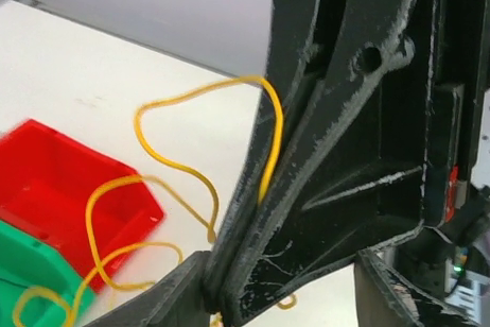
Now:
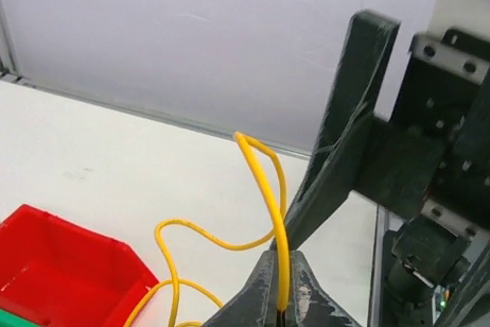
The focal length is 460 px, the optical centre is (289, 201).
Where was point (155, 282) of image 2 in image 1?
[160, 217]
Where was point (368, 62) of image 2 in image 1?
moved
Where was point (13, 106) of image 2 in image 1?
[27, 28]
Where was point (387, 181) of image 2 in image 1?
moved
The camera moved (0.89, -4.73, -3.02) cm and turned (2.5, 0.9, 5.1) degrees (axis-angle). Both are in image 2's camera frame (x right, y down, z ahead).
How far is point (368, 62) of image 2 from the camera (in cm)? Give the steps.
In image 1: it moved, so can't triangulate
Depth by eye ≈ 20.5 cm
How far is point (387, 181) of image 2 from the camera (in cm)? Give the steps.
In image 1: it moved, so can't triangulate
Depth by eye ≈ 24.7 cm
